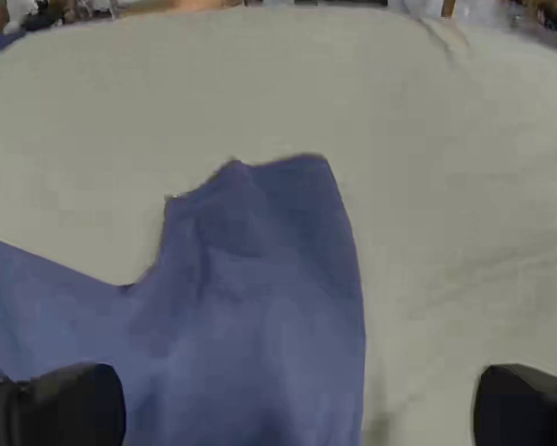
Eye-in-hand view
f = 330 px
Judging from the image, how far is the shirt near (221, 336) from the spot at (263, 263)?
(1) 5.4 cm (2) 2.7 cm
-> 1
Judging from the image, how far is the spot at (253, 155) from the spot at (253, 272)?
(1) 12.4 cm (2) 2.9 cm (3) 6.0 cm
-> 1
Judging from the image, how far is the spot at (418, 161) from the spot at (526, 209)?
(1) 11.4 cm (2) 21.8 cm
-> 1
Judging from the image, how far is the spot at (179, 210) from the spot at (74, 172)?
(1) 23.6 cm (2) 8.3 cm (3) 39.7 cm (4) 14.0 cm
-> 4
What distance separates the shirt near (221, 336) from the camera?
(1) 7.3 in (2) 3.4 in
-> 1
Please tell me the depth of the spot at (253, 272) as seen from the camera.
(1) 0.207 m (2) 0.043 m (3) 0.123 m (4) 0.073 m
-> 1
